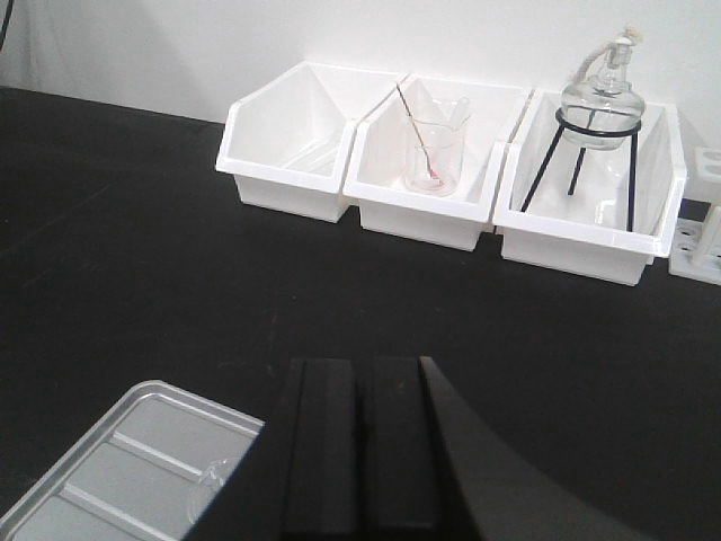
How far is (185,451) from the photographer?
389 millimetres

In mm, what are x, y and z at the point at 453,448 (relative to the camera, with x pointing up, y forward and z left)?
(-28, 80, -13)

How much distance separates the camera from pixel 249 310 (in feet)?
1.692

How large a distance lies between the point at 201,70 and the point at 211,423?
0.611m

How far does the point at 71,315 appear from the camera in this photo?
51.4cm

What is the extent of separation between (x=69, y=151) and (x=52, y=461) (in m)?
0.546

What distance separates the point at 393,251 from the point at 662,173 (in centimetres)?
26.8

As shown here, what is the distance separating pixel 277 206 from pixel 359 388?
0.570 metres

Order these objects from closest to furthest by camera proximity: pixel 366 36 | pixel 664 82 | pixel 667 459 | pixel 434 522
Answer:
pixel 434 522, pixel 667 459, pixel 664 82, pixel 366 36

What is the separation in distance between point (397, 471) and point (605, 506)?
344mm

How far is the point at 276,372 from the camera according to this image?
0.453 metres

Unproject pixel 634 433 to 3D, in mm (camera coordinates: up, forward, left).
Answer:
(-130, 407, -197)

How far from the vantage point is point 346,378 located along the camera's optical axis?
0.103m

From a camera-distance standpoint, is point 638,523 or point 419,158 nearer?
point 638,523

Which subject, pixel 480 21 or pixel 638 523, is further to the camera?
pixel 480 21

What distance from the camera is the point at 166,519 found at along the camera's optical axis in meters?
0.350

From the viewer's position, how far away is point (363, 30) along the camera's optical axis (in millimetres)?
720

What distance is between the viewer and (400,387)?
0.329 feet

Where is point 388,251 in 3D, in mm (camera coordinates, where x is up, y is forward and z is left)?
(1, 591, -29)

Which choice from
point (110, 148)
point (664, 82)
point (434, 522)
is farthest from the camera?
point (110, 148)

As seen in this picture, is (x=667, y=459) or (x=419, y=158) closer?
(x=667, y=459)

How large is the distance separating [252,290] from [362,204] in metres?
0.151

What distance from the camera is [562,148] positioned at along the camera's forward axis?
62.2cm
